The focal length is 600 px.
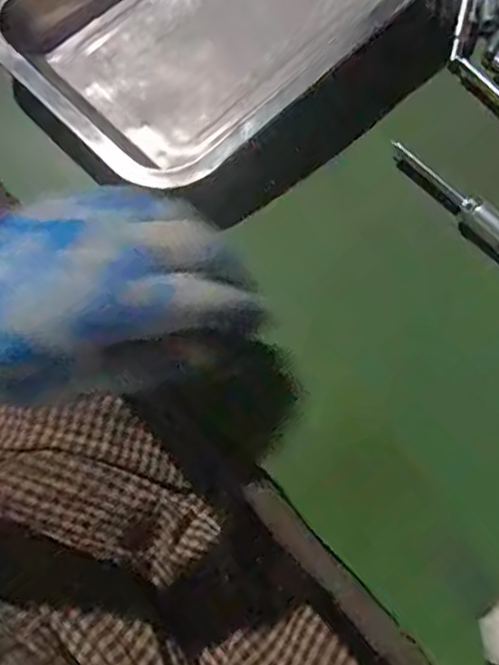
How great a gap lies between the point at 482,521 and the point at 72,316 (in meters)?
0.310

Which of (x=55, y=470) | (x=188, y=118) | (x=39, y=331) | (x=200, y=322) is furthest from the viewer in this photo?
(x=55, y=470)

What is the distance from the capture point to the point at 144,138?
15.02 inches

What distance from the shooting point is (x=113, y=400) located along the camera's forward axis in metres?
0.474

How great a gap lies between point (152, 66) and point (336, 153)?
13.3 cm

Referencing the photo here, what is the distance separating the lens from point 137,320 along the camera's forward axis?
0.796 feet

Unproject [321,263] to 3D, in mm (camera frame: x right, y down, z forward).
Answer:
(49, -46, 394)

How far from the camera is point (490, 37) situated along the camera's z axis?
37.3 centimetres

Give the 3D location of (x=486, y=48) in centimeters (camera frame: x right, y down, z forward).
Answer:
(15.4, -18.4, 37.3)

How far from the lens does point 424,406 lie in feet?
1.377

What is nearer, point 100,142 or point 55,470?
point 100,142

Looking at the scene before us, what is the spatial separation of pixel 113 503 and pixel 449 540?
0.815 ft

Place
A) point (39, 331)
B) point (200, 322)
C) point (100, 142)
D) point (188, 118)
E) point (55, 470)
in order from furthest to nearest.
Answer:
point (55, 470) > point (188, 118) > point (100, 142) > point (200, 322) > point (39, 331)

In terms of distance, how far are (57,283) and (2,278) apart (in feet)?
0.073

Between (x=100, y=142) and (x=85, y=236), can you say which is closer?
(x=85, y=236)

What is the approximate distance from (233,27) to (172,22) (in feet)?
0.131

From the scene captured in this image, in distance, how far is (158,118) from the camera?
1.261ft

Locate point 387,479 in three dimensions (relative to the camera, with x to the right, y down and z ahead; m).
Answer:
(0.099, 0.106, 0.421)

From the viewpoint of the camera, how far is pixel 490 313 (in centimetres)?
40.3

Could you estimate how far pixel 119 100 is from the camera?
38.8 centimetres

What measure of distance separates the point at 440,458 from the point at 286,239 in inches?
7.51

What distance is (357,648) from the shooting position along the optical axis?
0.375 meters

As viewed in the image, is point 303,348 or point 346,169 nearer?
point 346,169
